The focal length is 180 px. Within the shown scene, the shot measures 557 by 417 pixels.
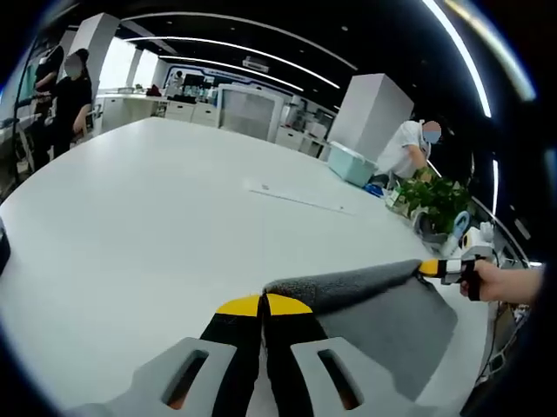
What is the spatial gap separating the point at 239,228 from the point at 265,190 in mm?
143

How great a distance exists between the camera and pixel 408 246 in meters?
0.400

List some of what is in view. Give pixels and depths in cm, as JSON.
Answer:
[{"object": "white worktop", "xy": [157, 226], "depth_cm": 17.9}]

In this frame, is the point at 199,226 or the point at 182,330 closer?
the point at 182,330

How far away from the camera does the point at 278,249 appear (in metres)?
0.222

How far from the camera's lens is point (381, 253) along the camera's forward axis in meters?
0.307

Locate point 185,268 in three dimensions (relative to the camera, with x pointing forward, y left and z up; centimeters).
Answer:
(15.2, 7.7, -5.2)

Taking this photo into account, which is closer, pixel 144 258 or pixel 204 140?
pixel 144 258

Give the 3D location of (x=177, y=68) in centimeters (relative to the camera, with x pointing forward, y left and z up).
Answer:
(442.3, 328.5, 506.3)

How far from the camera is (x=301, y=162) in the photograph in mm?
722

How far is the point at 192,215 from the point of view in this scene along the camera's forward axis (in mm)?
220

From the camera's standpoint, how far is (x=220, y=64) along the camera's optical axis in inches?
185.30

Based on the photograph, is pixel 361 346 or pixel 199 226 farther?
pixel 199 226

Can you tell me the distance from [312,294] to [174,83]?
595.0 centimetres

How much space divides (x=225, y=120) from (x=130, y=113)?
2.153 metres

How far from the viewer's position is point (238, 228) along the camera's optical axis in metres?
0.230

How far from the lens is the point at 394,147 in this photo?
1202 mm

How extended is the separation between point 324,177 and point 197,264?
580 millimetres
